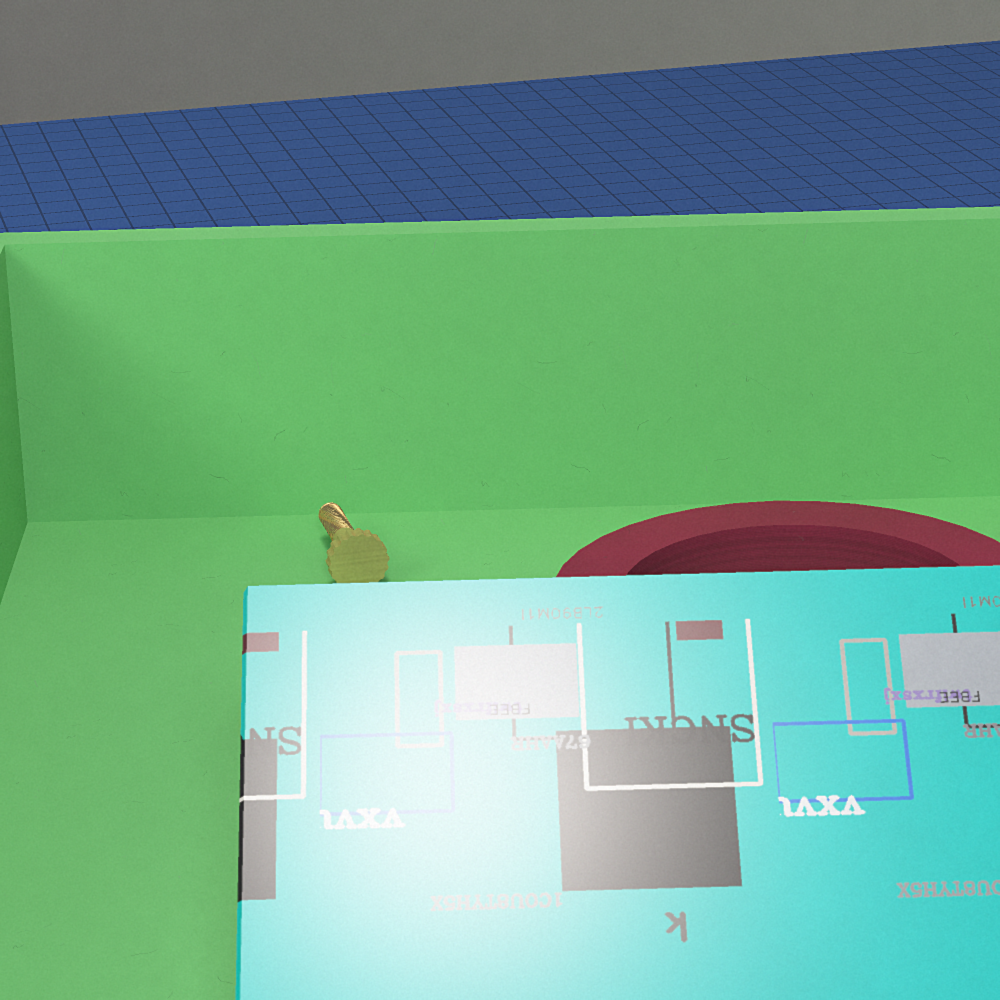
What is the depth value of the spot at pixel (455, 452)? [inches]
30.5 inches.
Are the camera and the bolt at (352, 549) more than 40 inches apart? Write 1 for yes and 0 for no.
0
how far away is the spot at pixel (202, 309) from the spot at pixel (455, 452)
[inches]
2.8 inches.
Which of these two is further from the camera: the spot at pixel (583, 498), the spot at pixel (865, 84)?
The spot at pixel (865, 84).
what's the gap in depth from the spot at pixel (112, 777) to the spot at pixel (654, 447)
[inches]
5.1 inches.
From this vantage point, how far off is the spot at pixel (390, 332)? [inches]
30.1 inches.
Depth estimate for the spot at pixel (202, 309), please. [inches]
29.9 inches.
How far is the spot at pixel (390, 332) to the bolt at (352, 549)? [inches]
2.5 inches.
